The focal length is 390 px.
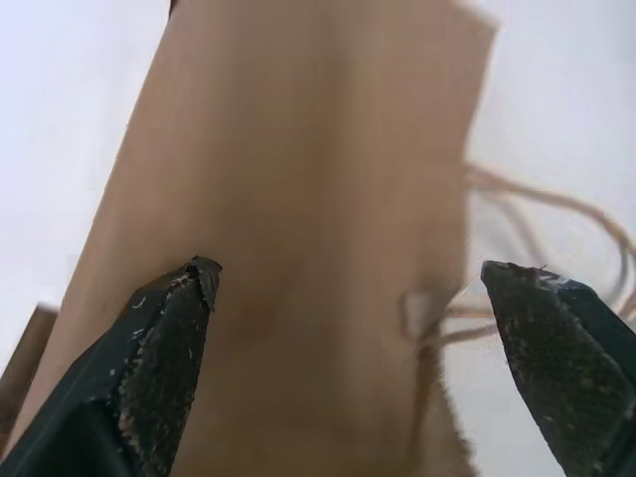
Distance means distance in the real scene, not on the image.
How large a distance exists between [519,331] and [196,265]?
7.4 centimetres

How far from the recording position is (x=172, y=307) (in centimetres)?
7.5

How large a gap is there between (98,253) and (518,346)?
0.099 metres

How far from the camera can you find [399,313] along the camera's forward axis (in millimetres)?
111

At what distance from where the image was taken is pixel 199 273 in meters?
0.089

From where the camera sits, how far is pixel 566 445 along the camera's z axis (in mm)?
71

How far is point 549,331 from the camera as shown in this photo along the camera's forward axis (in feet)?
0.250

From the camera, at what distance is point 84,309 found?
8.8 cm

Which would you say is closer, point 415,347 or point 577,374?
point 577,374

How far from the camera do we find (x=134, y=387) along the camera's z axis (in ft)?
0.201

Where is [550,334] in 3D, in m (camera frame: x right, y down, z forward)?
(0.045, 0.019, 0.076)

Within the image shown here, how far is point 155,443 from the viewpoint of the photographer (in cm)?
6.6

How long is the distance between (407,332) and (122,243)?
7.7 cm

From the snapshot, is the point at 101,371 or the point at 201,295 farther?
the point at 201,295

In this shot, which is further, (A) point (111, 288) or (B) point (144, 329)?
(A) point (111, 288)

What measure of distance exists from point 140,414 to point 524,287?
79mm

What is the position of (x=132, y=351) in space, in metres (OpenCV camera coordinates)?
(-0.030, 0.018, 0.062)

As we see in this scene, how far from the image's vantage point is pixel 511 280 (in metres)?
0.091

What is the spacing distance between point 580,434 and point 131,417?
75 mm

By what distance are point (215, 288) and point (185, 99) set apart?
0.160ft

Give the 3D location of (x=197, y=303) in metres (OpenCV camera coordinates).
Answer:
(-0.027, 0.014, 0.087)
